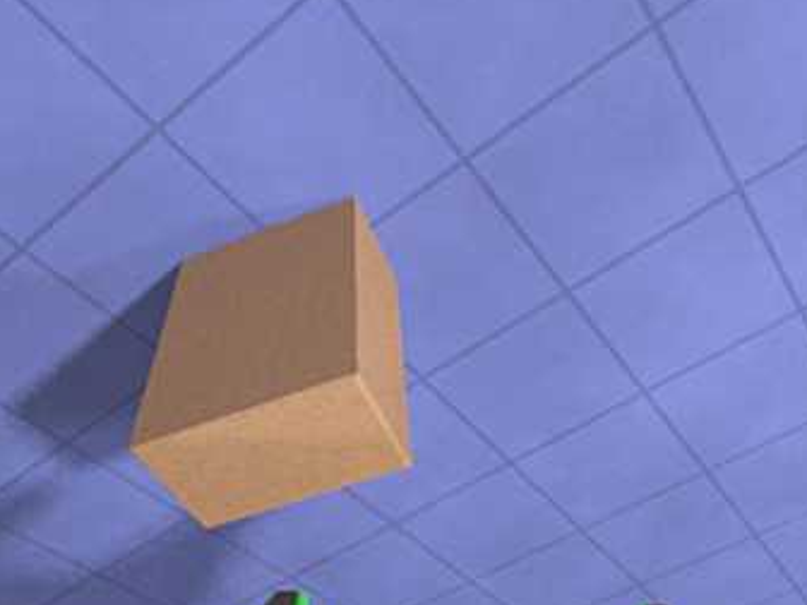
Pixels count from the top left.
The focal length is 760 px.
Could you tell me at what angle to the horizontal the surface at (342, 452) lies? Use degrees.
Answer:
0°
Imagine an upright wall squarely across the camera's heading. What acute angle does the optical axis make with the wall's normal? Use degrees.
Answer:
53°
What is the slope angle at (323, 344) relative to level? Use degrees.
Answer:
90°
